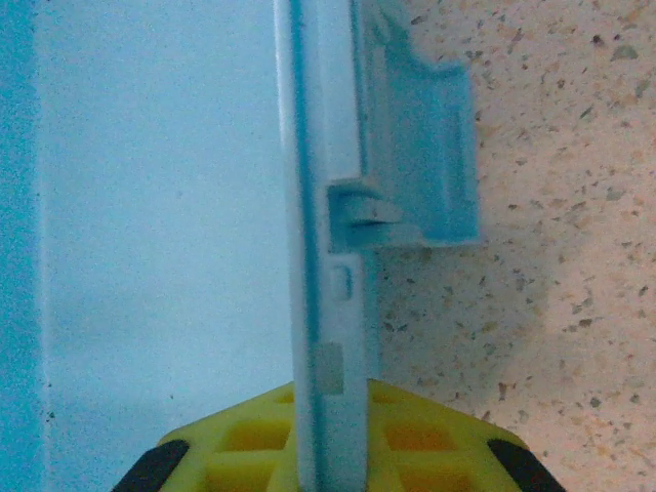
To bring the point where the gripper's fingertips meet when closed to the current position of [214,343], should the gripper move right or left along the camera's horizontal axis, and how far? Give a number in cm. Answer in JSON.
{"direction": "left", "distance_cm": 3.7}

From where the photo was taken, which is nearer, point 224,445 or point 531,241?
point 224,445

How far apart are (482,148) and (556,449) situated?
0.083 metres

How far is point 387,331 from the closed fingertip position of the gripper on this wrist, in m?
0.033

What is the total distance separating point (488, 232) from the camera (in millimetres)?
111

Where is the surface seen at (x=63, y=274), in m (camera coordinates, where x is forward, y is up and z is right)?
(0.143, -0.009, -0.096)

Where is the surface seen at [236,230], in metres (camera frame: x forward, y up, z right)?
(0.122, 0.006, -0.028)

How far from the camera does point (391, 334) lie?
0.120 metres

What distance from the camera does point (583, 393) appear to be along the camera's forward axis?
102 millimetres

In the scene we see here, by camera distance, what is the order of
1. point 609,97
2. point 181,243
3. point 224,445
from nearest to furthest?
point 224,445 < point 609,97 < point 181,243

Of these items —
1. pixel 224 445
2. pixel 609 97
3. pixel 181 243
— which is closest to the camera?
pixel 224 445

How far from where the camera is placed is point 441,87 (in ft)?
0.361

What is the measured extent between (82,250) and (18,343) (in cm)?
4.0

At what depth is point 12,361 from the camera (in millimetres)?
139

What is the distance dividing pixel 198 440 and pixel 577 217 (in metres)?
0.102

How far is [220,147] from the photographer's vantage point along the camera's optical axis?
0.407 feet

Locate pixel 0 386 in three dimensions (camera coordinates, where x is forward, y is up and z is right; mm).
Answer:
(138, -47, -114)

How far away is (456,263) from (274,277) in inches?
2.08

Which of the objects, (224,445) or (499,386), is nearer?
(224,445)

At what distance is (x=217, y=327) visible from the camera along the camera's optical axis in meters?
0.124

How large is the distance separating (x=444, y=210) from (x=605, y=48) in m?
0.057

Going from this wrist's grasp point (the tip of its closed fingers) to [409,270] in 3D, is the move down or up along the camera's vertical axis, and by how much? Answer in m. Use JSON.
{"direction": "up", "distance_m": 0.029}

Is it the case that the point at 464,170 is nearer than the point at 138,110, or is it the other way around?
the point at 464,170

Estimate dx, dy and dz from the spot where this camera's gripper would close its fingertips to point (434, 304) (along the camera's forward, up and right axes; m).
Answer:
(0.023, 0.019, 0.029)

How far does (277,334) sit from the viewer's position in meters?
0.121

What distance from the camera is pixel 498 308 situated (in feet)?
0.360

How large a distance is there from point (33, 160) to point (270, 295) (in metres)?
0.102
